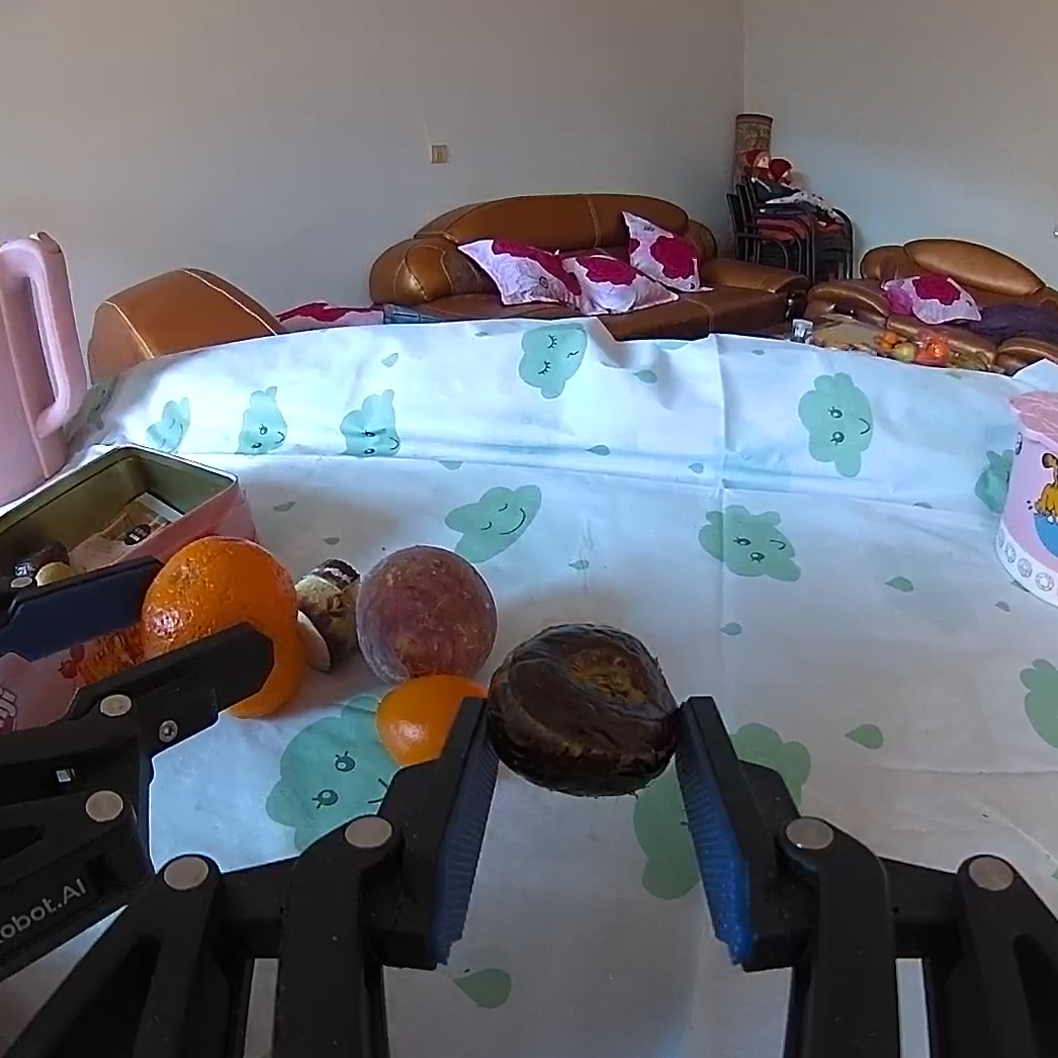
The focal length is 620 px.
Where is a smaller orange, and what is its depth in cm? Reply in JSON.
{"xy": [424, 716], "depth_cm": 16.5}
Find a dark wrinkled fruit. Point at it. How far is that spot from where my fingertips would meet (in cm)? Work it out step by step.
Where the fingertips would meet: at (586, 724), depth ≈ 12.9 cm
Dark wrinkled fruit: at (586, 721), depth ≈ 10.2 cm
Ahead = object depth - fingertip depth = 10.2 - 12.9 = -2.7 cm
Right of the fingertips ≈ 0.0 cm
Down from the fingertips ≈ -0.8 cm
Straight-line distance = √(ahead² + right² + down²) = √((-2.7)² + 0.0² + (-0.8)²) = 2.8 cm
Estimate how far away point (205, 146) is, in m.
1.58
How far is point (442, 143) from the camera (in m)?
2.26
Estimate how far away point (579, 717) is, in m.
0.10
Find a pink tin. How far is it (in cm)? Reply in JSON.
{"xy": [170, 494], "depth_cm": 31.1}
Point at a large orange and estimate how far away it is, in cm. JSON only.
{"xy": [222, 609], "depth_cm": 13.3}
